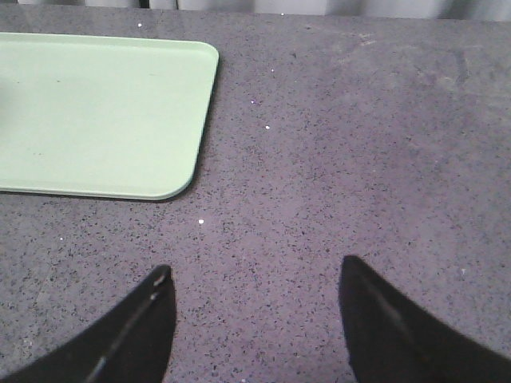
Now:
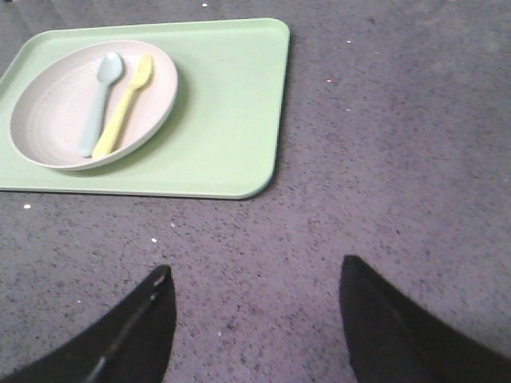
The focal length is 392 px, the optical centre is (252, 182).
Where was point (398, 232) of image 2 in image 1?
[303, 233]
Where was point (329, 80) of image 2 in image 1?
[252, 101]
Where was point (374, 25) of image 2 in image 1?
[296, 58]
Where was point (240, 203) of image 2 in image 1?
[157, 205]
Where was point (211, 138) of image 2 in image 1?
[133, 143]
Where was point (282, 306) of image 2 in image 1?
[189, 301]
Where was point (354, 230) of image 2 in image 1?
[265, 231]
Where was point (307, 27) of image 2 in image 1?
[235, 54]
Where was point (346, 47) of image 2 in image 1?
[270, 75]
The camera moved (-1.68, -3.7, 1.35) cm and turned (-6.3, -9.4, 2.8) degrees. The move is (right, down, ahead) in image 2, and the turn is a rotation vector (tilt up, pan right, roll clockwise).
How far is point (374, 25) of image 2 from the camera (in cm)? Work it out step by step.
In image 1: (296, 58)
Lens distortion: small
Without the rotation = (296, 58) rotated by (6.3, 9.4, -2.8) degrees = (359, 0)
Shift in y = 0 − 25 = -25 px
Pixels from centre = 0 − 182 = -182 px
Depth = (focal length × move down − pixels from centre × move ahead) ÷ shift = (392 × (-3.7) − (-182) × 1.35) ÷ (-25) = (-1450.4 − (-245.7)) ÷ (-25) = -1204.7 ÷ (-25) = 48.2 cm
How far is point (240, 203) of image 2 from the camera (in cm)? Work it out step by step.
In image 1: (157, 205)
Lens distortion: small
Without the rotation = (157, 205) rotated by (6.3, 9.4, -2.8) degrees = (223, 165)
Shift in y = 165 − 203 = -38 px
Pixels from centre = 165 − 182 = -17 px
Depth = (focal length × move down − pixels from centre × move ahead) ÷ shift = (392 × (-3.7) − (-17) × 1.35) ÷ (-38) = (-1450.4 − (-22.95)) ÷ (-38) = -1427.45 ÷ (-38) = 37.6 cm
